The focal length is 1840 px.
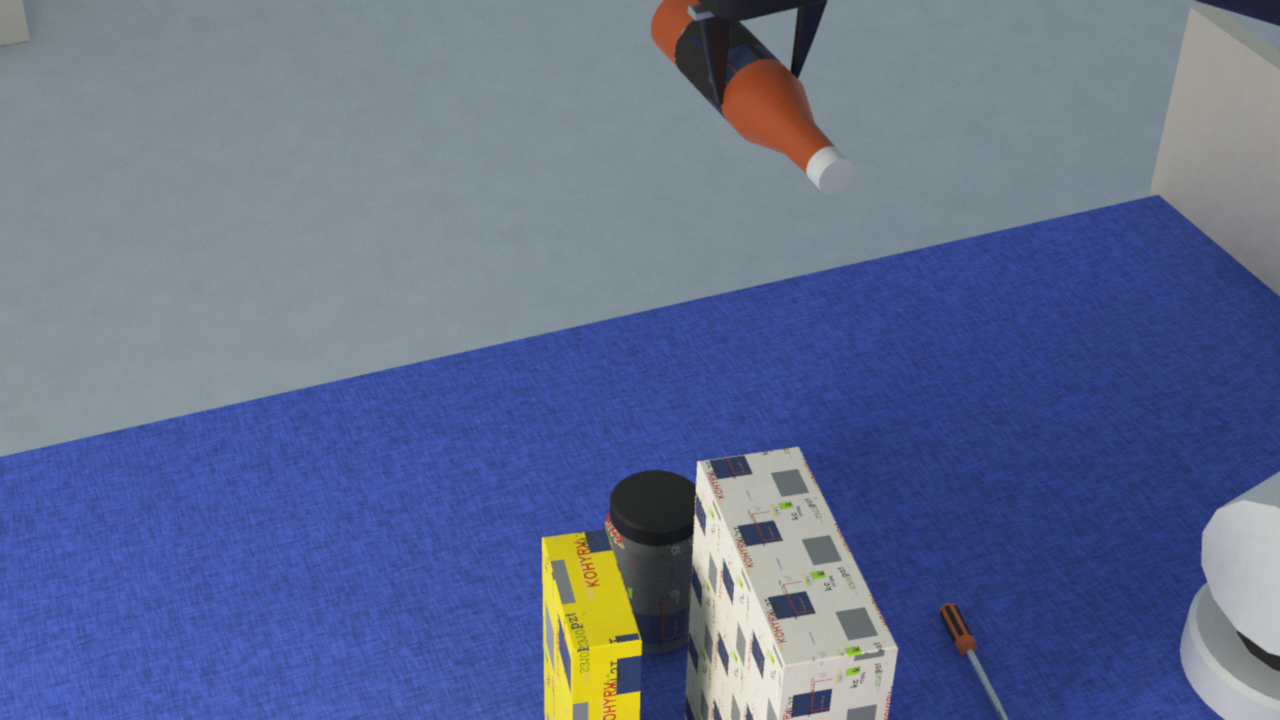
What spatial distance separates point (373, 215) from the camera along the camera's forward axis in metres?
3.123

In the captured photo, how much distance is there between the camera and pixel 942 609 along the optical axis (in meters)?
1.186

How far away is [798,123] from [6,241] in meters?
2.054

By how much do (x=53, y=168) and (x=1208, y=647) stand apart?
255.6 cm

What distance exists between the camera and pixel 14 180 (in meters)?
3.188

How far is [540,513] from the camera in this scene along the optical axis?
1.267 meters

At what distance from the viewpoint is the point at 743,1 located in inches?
50.95

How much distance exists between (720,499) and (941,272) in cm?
59.6

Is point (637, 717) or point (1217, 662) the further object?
point (1217, 662)

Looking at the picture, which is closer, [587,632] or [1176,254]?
[587,632]

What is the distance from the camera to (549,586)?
1.012 m

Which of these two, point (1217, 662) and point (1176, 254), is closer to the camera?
point (1217, 662)

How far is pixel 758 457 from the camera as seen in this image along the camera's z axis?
39.37 inches

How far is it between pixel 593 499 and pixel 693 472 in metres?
0.077

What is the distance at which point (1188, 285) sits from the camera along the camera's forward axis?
1505mm

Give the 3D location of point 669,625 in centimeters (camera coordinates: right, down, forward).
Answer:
(1.8, 16.5, 114.3)

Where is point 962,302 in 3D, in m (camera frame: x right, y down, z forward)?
(0.259, -0.046, 1.479)
